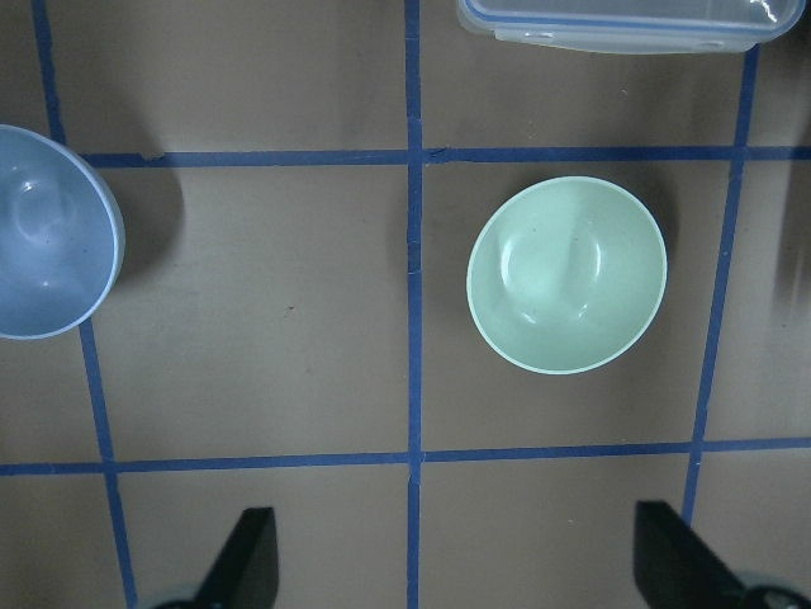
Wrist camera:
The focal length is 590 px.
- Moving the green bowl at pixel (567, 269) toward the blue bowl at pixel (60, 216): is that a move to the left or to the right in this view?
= left
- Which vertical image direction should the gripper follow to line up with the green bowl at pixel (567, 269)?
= up
